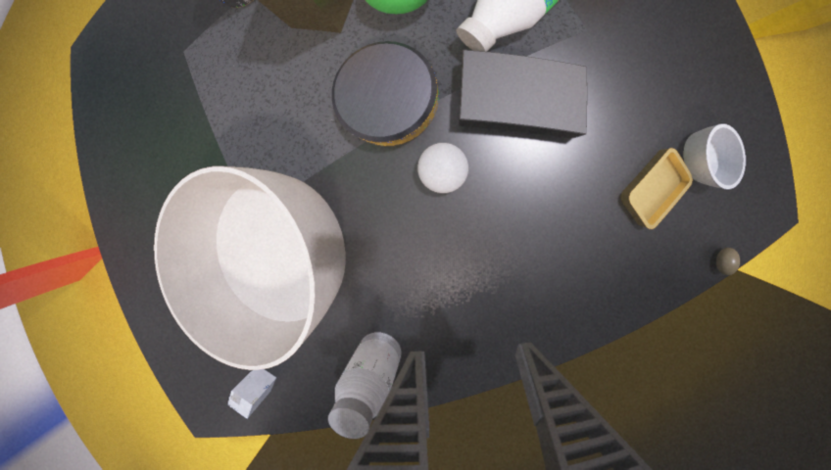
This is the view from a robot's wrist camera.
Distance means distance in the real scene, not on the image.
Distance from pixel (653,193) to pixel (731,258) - 12 centimeters
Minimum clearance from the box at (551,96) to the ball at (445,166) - 2 centimeters
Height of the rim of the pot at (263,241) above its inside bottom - 8 centimeters
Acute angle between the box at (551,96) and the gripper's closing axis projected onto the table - 6 deg
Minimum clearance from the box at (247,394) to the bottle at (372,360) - 12 centimeters
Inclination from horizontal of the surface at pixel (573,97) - 0 deg
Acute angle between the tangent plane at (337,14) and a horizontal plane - 90 deg
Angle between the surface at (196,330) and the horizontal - 89 deg
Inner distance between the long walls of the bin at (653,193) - 4 centimeters
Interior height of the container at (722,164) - 4 centimeters
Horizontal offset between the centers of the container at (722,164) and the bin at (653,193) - 7 centimeters
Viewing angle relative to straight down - 12 deg
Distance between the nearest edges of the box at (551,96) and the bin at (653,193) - 7 centimeters
